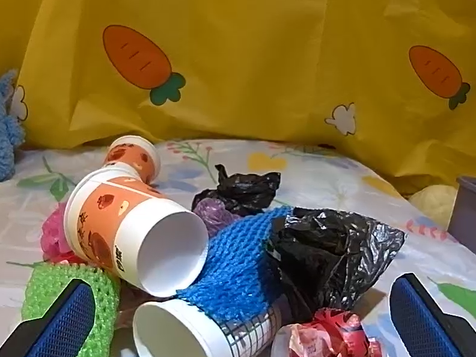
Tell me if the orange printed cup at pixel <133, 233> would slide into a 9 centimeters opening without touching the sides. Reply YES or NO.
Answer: YES.
